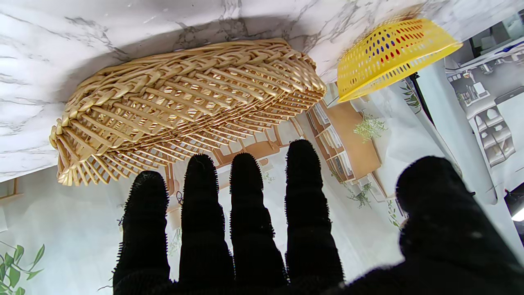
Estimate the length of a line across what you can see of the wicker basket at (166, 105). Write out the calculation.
True size ≈ 26.3 cm
Edges: (51, 142), (314, 63)
Size in the image = √((314 - 51)² + (142 - 63)²) = 275 px
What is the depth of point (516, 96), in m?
2.174
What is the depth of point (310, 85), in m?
0.219
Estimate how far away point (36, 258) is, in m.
0.498
